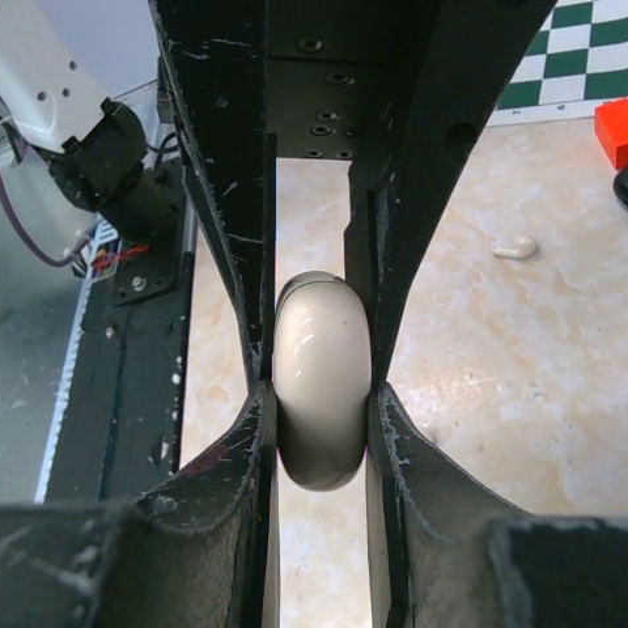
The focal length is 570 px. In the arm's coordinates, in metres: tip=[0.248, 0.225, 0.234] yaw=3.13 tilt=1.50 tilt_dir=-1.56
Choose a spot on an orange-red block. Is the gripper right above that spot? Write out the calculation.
Orange-red block: at (622, 131)
Spot straight below the gripper: (460, 571)
Error right in the picture ≈ 0.161 m
Error up in the picture ≈ 0.288 m
Picture right, in the arm's axes = (cos(yaw), sin(yaw)) = (cos(3.13), sin(3.13)) = (-1.000, 0.012)
Picture up, in the arm's axes = (-sin(yaw), cos(yaw)) = (-0.012, -1.000)
Move = error right × picture right + error up × picture up = 0.161 × (-1.000, 0.012) + 0.288 × (-0.012, -1.000) = (-0.164, -0.286) m
New position = tip + move = (0.248, 0.225) + (-0.164, -0.286) = (0.084, -0.061) m
Length of the move = √((-0.164)² + (-0.286)²) = 0.330 m
Lined up (within 0.02 m)? 0.330 ≥ 0.02, so no
